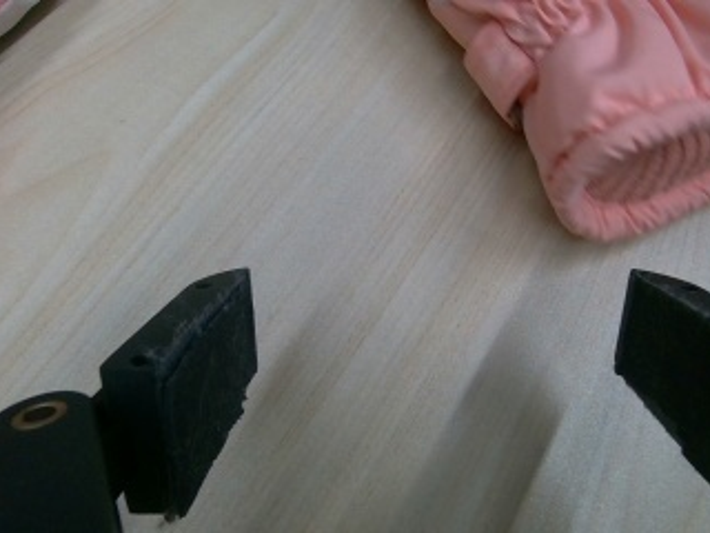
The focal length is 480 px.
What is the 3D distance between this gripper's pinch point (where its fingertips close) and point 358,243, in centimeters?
2.8

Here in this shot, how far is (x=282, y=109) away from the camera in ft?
0.476

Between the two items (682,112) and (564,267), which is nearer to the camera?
(682,112)

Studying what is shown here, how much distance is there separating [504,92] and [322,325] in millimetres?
78

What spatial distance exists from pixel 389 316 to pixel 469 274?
2.4 centimetres

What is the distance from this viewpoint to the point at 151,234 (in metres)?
0.130

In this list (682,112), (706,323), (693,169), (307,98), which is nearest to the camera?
(706,323)

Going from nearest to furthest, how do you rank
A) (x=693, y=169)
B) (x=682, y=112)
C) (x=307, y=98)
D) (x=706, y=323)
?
(x=706, y=323) < (x=682, y=112) < (x=693, y=169) < (x=307, y=98)

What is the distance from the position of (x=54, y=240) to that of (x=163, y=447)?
8.8cm

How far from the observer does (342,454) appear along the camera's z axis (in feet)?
0.359

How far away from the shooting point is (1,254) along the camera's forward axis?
5.04 inches

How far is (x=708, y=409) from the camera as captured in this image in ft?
0.225

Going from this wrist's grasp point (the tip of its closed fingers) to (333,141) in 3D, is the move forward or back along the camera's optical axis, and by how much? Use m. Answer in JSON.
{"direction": "forward", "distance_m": 0.029}

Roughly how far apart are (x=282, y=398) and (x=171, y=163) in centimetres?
7.2

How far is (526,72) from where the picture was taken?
0.393ft

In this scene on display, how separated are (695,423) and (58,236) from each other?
146 millimetres

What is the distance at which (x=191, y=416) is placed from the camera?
70 millimetres

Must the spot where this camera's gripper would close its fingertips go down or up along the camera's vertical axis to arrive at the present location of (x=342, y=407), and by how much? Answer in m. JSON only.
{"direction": "down", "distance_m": 0.025}

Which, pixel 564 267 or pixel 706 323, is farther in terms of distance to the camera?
pixel 564 267

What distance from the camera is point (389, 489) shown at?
0.107 m

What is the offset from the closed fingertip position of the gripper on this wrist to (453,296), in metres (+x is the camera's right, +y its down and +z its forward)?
(0.006, 0.000, 0.011)

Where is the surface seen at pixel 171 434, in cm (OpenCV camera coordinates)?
(-2.4, 2.2, 6.5)

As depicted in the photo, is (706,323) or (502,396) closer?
(706,323)

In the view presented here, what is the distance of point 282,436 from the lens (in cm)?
11.1

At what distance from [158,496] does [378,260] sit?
7.6 centimetres

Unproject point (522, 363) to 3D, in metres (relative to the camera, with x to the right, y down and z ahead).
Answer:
(0.042, 0.024, 0.117)

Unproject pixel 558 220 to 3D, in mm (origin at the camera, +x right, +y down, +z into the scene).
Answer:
(57, -13, 131)
